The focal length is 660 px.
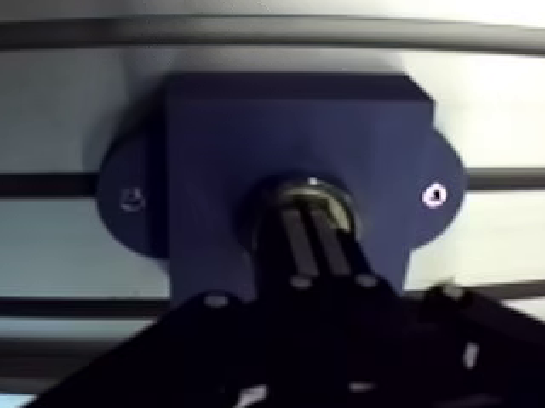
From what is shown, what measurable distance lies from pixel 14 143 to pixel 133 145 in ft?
0.130

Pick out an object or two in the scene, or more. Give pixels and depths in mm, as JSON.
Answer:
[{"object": "dark blue housing", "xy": [218, 145], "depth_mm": 177}, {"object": "bearing", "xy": [312, 189], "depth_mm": 181}]

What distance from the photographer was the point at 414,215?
196 millimetres

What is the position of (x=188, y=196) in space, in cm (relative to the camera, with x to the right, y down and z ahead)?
(-2.4, -0.2, 18.3)

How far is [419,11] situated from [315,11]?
3.2 centimetres

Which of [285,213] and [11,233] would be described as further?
[11,233]

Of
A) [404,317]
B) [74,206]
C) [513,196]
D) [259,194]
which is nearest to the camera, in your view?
[404,317]

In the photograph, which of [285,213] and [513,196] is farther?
[513,196]

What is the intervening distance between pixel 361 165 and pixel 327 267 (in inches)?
1.81

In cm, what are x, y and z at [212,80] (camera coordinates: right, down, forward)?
(-1.7, -3.5, 18.3)

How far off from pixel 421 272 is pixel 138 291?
102 millimetres

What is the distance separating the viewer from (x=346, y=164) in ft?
0.604

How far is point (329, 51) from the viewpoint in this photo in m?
0.192

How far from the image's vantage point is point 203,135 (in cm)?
17.5

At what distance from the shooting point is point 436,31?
19.7 centimetres

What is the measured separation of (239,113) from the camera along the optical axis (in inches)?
6.83

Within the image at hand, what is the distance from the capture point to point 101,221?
0.198m

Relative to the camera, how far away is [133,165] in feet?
0.627
